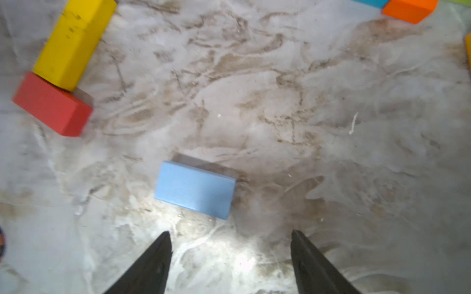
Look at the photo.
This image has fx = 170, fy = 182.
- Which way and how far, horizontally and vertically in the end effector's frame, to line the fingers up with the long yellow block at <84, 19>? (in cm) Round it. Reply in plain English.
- In the gripper frame, pointing the fingers straight at the long yellow block at <84, 19> calls for a shift of 13 cm to the left and 12 cm up.
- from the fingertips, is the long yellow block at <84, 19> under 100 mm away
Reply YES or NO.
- NO
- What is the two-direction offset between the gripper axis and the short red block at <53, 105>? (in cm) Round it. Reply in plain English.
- The in-plane displacement from the gripper axis to the short red block at <53, 105> amounts to 15 cm to the left and 5 cm up.
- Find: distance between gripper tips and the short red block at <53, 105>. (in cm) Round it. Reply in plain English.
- The straight-line distance between the gripper tips and the short red block at <53, 105> is 18 cm.
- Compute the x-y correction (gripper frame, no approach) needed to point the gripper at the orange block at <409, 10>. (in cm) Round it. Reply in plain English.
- The sideways and vertical offset from the gripper's axis to the orange block at <409, 10> is 13 cm to the right and 12 cm up.
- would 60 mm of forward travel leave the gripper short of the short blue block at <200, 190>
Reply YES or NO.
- NO
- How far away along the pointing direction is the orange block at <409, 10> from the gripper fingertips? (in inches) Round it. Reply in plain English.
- Depth-wise, along the approach, the orange block at <409, 10> lies in front of the fingers by 4 in.
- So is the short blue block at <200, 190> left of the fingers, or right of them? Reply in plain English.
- Relative to the end effector, the short blue block at <200, 190> falls on the left.
